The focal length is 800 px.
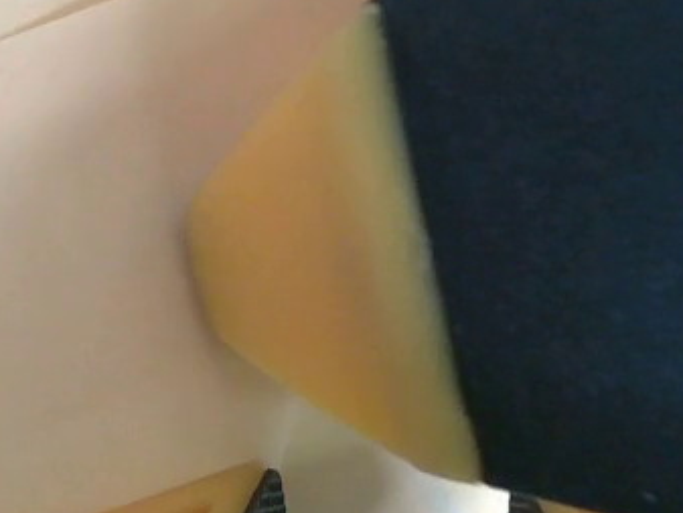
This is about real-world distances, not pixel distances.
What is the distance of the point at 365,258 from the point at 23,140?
0.04 metres

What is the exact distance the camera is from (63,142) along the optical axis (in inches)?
3.35

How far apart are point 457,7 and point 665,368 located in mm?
26

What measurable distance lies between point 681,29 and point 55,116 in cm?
6.4

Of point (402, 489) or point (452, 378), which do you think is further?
point (402, 489)

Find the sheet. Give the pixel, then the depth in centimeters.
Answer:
(45, 132), 8.4 centimeters

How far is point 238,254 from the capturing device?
0.08 meters

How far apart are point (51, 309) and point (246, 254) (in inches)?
0.93

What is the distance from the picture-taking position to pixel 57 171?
85 mm

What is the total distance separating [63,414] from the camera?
0.09 meters

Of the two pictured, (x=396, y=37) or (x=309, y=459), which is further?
(x=309, y=459)

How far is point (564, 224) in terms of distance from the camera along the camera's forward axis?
0.05 metres

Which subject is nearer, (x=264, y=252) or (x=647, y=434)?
(x=647, y=434)

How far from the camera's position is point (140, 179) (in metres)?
0.09

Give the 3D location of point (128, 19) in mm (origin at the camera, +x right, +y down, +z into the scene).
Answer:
(-23, -26, 88)

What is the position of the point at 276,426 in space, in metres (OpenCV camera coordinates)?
(-0.008, 0.020, 0.098)

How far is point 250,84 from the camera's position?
9.5 centimetres

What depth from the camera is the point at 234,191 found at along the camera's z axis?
2.97 inches
